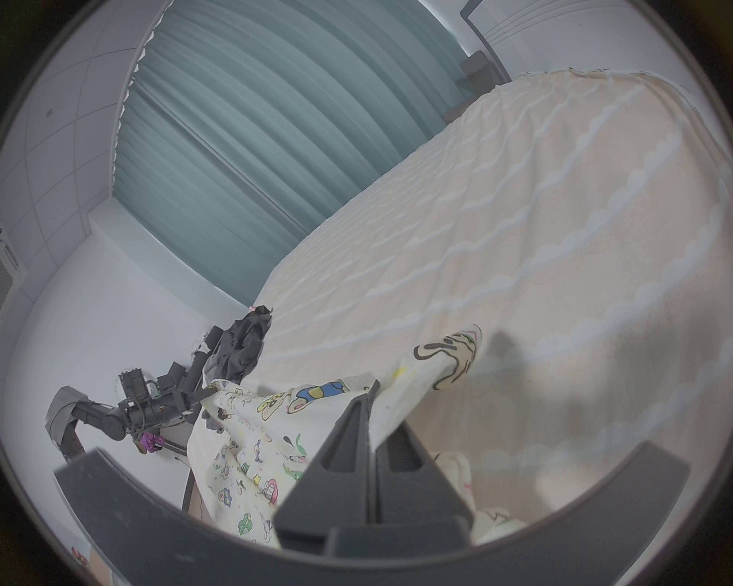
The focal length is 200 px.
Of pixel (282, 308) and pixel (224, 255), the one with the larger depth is pixel (224, 255).
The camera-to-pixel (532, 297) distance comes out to 14.2 cm.
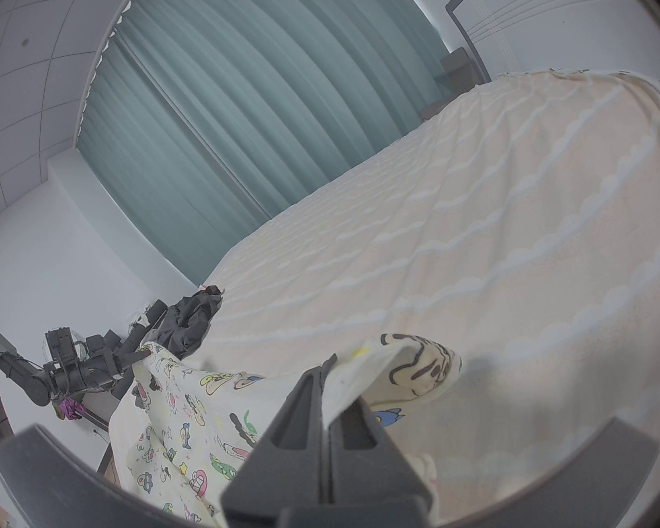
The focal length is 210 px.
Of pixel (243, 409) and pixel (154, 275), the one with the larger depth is pixel (154, 275).
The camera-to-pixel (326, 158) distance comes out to 133.1 cm.
